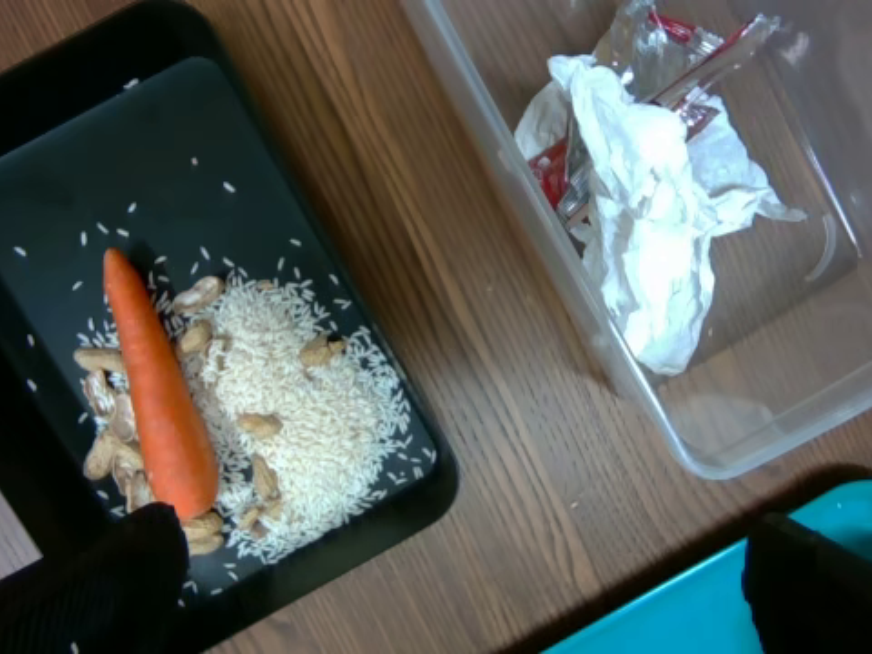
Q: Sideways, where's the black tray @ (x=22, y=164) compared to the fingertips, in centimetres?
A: left by 22 cm
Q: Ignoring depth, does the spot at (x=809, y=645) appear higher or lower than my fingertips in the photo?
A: lower
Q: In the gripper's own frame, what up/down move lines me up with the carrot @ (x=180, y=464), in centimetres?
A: down by 11 cm
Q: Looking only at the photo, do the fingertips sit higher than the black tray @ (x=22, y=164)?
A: no
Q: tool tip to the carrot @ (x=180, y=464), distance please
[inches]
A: 9 in
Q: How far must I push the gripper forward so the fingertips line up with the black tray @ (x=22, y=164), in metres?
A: 0.23 m
